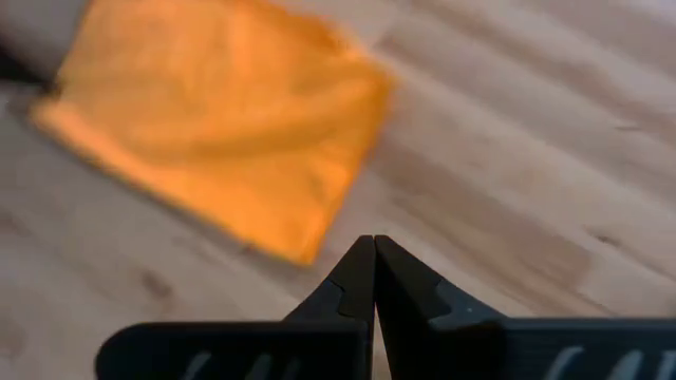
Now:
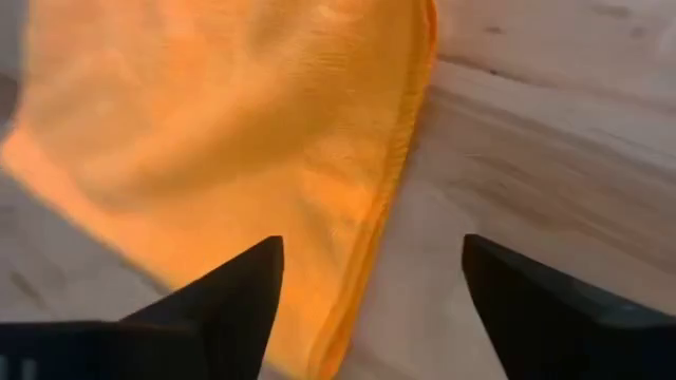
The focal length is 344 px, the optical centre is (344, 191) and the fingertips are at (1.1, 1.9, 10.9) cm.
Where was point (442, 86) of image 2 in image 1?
[387, 133]
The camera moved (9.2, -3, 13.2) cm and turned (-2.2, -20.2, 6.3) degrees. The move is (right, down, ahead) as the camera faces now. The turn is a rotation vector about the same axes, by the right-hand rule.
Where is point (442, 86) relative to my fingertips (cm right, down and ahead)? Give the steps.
Match in image 1: (387, 133)
Lens distortion: small
Corrected for the turn = (387, 133) rotated by (2.2, 20.2, -6.3) degrees = (514, 100)
Disparity in x = 514 - 442 = 72 px
Pixels from centre = 514 - 344 = 170 px
Depth = (focal length × move right - pixels from centre × move ahead) / disparity = (344 × 9.2 - 170 × 13.2) / 72 = (3164.8 - 2244) / 72 = 920.8 / 72 = 12.8 cm
Right of the camera = (x - centre x) × depth / focal length = (442 - 344) × 12.8 / 344 = 3.6 cm
Down from the camera = (y - centre y) × depth / focal length = (86 - 191) × 12.8 / 344 = -3.9 cm
From the fingertips = (right, down, depth) - fingertips = (3.6, -3.9, 12.8) - (1.1, 1.9, 10.9) = (2.5, -5.8, 1.9) cm
Would the fingertips close on that exact spot? no
